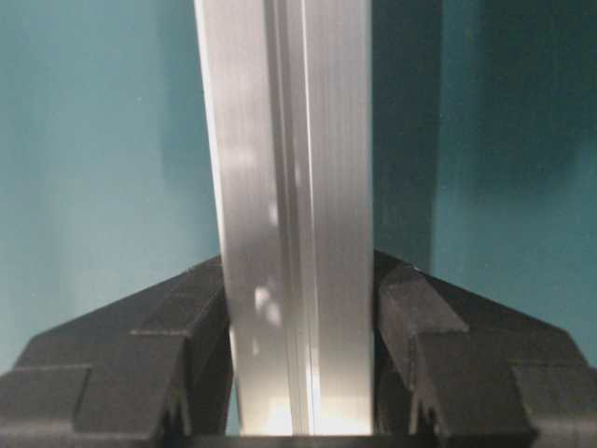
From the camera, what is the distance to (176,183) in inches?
7.03

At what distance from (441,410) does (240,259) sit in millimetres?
53

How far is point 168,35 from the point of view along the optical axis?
0.162 meters

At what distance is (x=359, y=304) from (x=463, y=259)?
0.074 m

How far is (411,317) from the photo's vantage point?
0.330ft

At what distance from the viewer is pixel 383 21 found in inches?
6.16

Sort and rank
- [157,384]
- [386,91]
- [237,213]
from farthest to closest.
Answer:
[386,91] > [237,213] > [157,384]

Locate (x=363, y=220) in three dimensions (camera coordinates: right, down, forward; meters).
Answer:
(0.013, -0.002, 0.118)

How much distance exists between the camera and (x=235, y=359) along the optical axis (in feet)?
0.416

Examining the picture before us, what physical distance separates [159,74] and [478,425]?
12.8 centimetres

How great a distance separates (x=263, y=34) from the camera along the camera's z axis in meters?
0.107

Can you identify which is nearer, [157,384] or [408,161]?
[157,384]

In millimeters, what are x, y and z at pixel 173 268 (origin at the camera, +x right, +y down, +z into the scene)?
(-38, 11, 189)

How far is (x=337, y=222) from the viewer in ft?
0.388

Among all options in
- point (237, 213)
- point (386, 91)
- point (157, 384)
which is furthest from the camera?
point (386, 91)

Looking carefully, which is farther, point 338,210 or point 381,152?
point 381,152

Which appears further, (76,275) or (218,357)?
(76,275)

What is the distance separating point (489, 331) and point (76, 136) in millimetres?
130

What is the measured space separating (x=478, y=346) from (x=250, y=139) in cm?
5.5

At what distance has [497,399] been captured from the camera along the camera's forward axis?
7.7 centimetres

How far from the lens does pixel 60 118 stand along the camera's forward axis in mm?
172

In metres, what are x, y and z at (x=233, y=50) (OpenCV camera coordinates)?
(-0.011, -0.032, 0.108)
